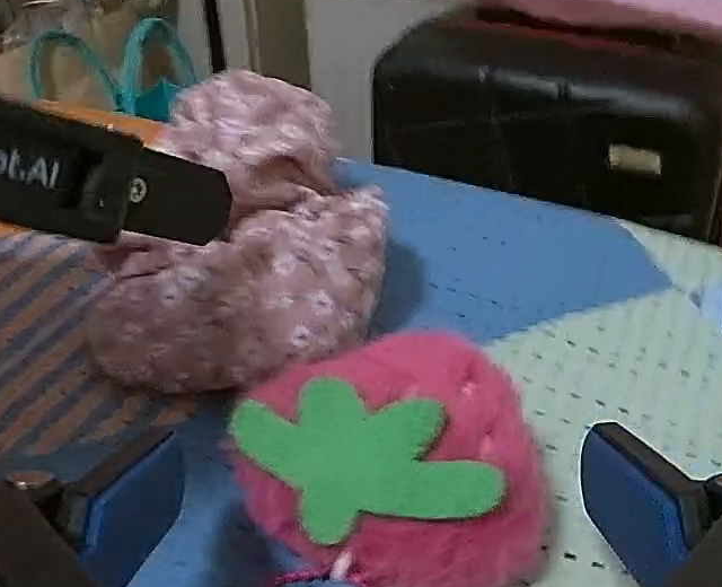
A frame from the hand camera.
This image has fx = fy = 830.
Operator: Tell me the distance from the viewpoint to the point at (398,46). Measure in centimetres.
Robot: Approximately 81.8 centimetres.
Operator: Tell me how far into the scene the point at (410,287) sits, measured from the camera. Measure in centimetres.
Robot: Approximately 25.7 centimetres.
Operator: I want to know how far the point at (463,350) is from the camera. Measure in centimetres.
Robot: Approximately 17.2 centimetres.
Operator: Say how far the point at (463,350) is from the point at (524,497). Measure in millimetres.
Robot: Approximately 34 millimetres.
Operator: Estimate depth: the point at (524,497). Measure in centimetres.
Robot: Approximately 15.2 centimetres.
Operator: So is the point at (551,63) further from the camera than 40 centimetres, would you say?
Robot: Yes.
